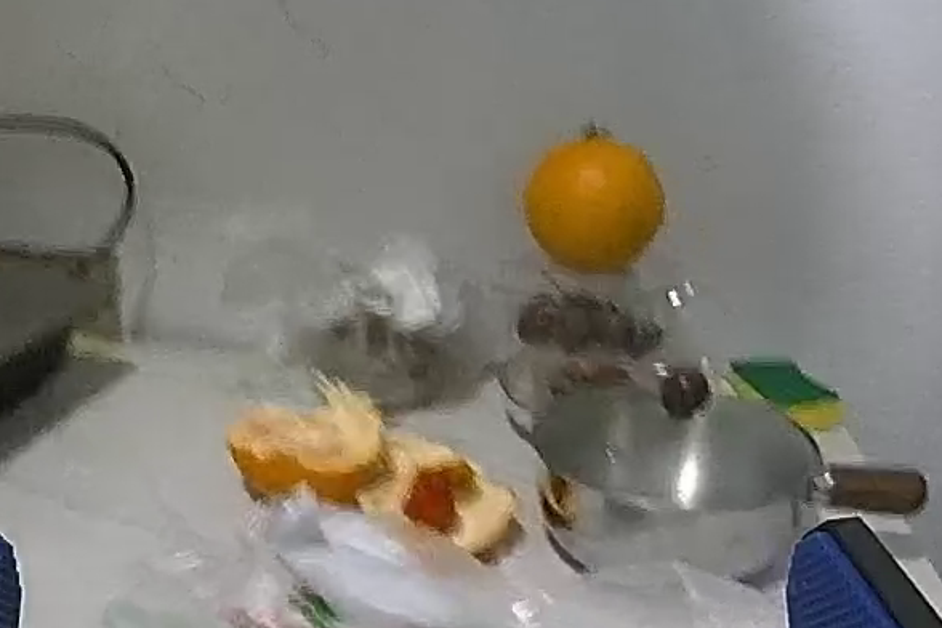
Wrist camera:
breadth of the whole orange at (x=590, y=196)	9.0cm
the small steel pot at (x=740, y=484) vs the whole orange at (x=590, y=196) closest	the small steel pot
